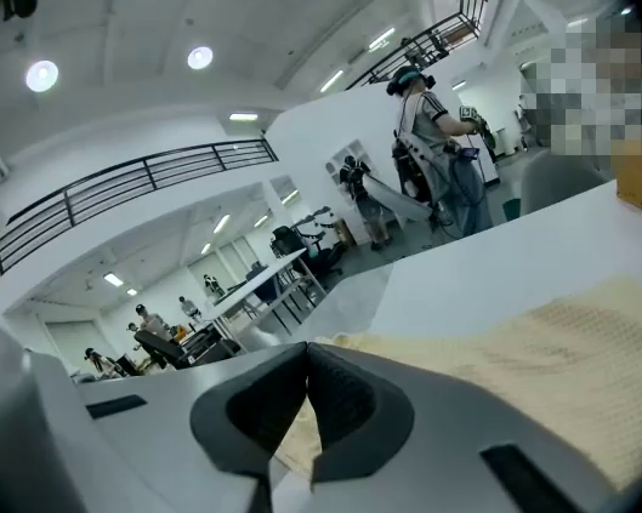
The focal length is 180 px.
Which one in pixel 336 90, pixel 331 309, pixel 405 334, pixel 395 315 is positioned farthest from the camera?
pixel 336 90

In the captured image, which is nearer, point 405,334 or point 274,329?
point 405,334

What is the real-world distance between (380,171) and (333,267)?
2.058m

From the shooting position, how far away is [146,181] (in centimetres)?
233.8

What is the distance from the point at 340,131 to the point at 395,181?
1.493 meters

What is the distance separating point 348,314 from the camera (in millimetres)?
415

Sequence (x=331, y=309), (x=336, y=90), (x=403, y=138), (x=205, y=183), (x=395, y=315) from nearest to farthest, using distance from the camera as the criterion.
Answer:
(x=395, y=315) < (x=331, y=309) < (x=403, y=138) < (x=205, y=183) < (x=336, y=90)

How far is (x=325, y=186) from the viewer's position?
4011 millimetres

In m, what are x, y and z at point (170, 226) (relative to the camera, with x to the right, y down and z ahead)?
(-2.967, -0.601, 2.940)

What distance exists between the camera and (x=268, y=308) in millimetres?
1834

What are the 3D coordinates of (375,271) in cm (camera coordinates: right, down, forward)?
(16.5, 4.4, 54.2)

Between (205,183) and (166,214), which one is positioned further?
(205,183)

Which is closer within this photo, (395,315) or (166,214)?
(395,315)

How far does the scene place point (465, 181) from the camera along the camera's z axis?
0.832 metres

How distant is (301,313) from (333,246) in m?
1.965

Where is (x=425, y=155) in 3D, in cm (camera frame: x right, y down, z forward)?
(56.4, -53.6, 84.0)

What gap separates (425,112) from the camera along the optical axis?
785mm

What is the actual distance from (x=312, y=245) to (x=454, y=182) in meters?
2.466

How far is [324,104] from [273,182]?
2.203 meters

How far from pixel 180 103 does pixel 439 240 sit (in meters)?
5.881

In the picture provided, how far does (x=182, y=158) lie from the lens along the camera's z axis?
2866 mm

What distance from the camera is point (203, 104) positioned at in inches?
128.10

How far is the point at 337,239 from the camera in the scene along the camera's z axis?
4.011 m
